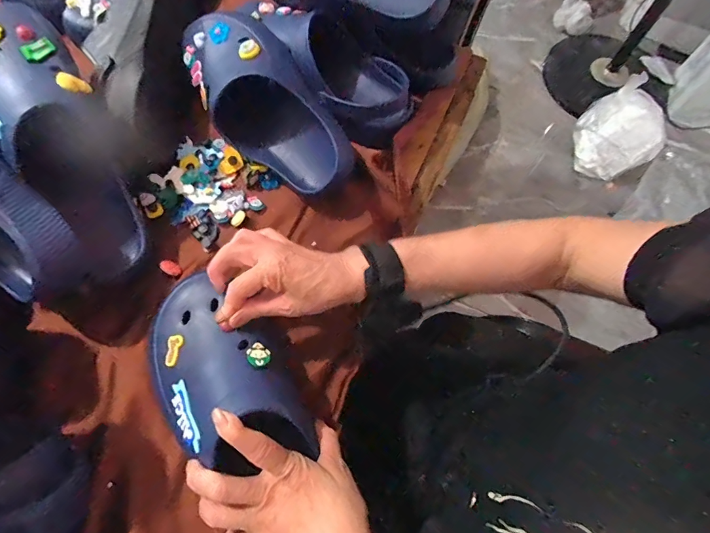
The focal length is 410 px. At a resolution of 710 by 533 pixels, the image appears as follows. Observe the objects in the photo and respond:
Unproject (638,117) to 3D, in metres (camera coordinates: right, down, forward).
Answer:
(0.811, -0.426, 1.162)

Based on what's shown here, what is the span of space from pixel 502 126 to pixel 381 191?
94.0cm

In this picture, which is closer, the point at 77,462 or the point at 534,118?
the point at 77,462

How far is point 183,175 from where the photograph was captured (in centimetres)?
49.5

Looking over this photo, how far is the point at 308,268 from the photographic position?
0.358 m

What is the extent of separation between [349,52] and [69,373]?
49.8 cm

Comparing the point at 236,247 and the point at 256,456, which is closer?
the point at 256,456

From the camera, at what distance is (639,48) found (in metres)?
1.427

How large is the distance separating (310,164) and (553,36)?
54.06 inches

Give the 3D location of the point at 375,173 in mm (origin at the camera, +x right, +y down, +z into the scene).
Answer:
(26, -116, 507)

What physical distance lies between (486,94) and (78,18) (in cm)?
106.8

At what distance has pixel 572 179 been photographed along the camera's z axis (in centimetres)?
124.6

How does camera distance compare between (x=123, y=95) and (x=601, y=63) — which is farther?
(x=601, y=63)

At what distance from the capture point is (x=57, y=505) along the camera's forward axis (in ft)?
1.192

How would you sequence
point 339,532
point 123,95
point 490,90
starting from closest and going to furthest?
point 339,532 → point 123,95 → point 490,90

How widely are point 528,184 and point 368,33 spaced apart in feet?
2.884

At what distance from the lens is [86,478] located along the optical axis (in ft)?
1.258

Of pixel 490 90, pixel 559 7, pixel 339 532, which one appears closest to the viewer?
pixel 339 532

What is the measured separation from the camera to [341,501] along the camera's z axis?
307mm

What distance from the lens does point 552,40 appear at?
55.79 inches

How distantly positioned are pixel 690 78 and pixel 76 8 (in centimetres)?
165.8

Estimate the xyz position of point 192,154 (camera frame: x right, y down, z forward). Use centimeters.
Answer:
(-20.8, -14.4, 51.9)

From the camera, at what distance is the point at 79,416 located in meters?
0.393
